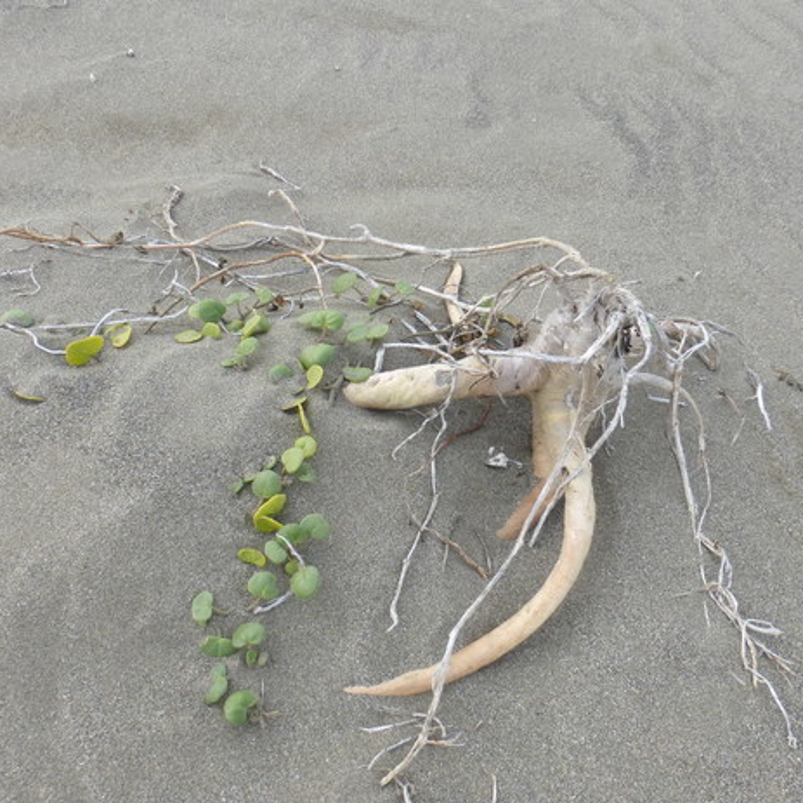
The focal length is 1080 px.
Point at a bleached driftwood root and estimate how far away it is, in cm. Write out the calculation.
Location: (557, 451)
Edges: (467, 673), (564, 306)
Size in pixels = √((564 - 467)² + (673 - 306)²) = 380 px
Real size ≈ 28.0 cm
Depth = focal length × real size / size in pixels = 1080 × 28.0 / 380 = 79.6 cm
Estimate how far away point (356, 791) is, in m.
0.679
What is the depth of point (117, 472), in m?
0.789
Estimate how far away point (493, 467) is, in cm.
83.5
